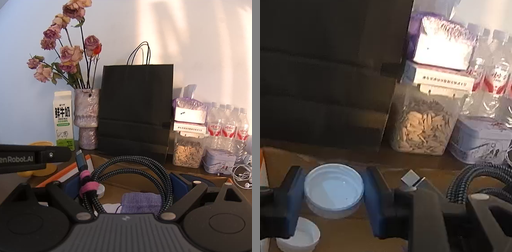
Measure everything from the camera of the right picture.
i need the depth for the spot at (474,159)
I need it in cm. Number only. 56.3
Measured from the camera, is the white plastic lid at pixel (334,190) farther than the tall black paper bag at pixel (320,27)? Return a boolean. False
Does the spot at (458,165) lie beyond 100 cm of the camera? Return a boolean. False
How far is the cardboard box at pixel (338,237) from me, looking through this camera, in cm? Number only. 31.5
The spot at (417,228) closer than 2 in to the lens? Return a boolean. False
